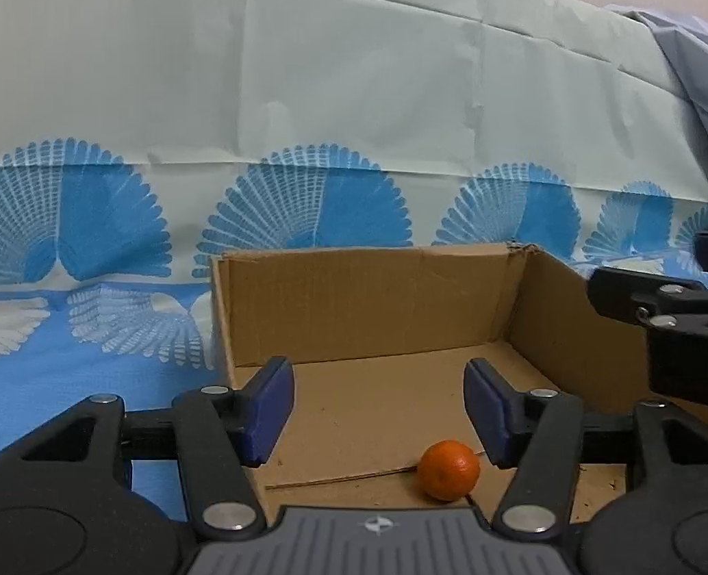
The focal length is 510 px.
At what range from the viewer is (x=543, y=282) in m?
0.433

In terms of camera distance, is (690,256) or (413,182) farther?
(690,256)

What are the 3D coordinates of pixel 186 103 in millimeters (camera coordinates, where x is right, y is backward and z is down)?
(-183, -505, -196)

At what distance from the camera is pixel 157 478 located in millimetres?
324

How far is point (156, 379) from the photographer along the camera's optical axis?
0.418 m

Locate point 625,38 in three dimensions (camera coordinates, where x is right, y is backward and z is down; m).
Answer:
(0.478, -0.729, -0.433)

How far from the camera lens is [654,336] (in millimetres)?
123

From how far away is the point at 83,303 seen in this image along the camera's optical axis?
502mm

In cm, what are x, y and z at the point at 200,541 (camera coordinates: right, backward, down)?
(-2.1, -6.1, 3.4)

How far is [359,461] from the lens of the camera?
332 millimetres

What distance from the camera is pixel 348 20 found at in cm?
55.1

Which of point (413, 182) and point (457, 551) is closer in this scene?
point (457, 551)

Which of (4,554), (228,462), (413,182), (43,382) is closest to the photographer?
(4,554)

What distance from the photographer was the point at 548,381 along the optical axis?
41.9cm

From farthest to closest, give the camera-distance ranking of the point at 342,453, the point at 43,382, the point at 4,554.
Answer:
the point at 43,382
the point at 342,453
the point at 4,554

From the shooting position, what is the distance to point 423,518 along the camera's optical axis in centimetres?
6.3

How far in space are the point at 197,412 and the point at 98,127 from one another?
19.26 inches

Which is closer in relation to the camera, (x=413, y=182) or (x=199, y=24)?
(x=199, y=24)

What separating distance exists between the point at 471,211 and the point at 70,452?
25.26 inches

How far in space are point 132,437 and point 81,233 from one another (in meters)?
0.481

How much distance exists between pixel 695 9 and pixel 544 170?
834 mm

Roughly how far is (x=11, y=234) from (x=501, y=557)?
1.851 ft

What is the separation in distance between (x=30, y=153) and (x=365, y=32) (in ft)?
1.355
